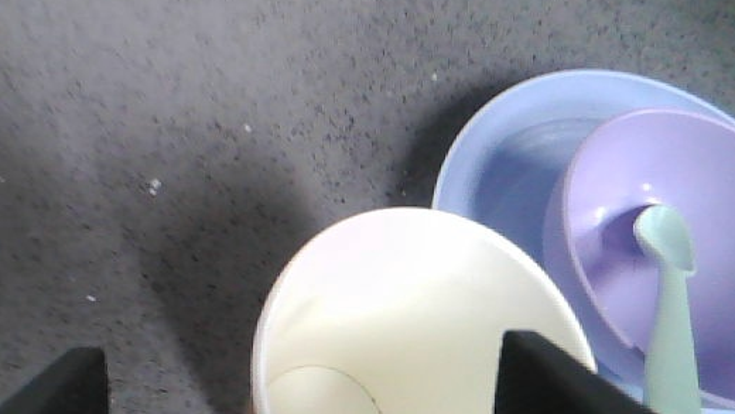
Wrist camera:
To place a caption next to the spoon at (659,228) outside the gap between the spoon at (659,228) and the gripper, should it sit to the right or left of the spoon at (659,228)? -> right
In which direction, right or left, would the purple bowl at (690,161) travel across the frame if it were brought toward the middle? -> left
